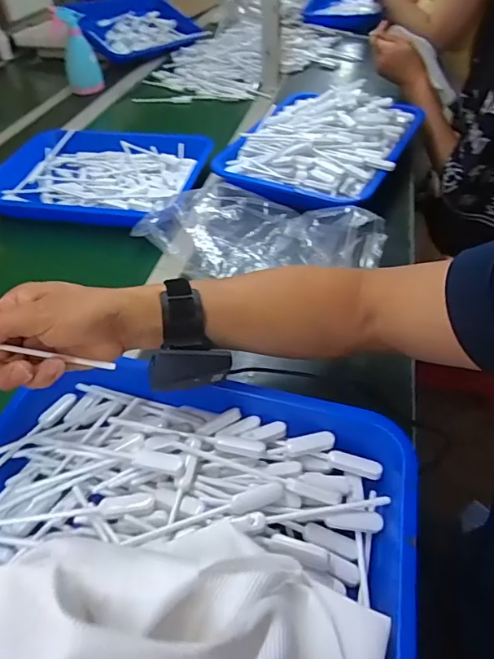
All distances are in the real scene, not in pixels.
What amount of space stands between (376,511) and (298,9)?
1.627 meters

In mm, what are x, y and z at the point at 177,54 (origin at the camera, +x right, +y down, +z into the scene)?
(-197, -770, 1215)

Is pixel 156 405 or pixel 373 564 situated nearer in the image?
pixel 373 564

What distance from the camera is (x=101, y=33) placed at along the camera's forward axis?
4.007ft

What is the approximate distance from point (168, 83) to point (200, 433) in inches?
40.04

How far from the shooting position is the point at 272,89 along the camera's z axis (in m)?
1.065

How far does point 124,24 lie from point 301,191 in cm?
102.6

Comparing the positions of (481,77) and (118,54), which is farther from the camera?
(118,54)

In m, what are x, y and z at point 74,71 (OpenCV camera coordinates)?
(-0.449, -0.671, 1.110)

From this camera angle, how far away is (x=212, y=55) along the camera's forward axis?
116.1 centimetres

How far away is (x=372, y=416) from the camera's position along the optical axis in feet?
1.401

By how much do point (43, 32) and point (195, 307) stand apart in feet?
4.694

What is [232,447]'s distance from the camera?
419 mm

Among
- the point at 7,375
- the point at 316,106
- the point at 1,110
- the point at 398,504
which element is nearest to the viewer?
the point at 7,375

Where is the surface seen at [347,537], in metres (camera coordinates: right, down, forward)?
(0.077, 0.160, 0.392)

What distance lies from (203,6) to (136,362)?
179.1cm

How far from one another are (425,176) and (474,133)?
0.896 feet

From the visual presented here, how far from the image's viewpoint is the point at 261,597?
0.300 m

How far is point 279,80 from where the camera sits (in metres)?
1.091

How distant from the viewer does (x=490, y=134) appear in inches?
29.83

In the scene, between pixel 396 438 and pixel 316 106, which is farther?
pixel 316 106

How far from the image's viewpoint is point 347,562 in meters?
0.383

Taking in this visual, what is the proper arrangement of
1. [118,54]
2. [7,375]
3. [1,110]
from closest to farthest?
[7,375]
[118,54]
[1,110]
